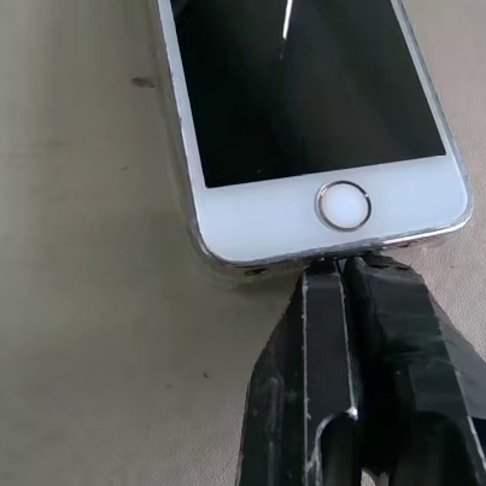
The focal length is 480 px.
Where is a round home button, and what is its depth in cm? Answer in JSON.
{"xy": [343, 205], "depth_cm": 9.5}
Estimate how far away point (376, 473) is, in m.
0.064
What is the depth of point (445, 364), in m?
0.061
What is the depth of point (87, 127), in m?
0.106
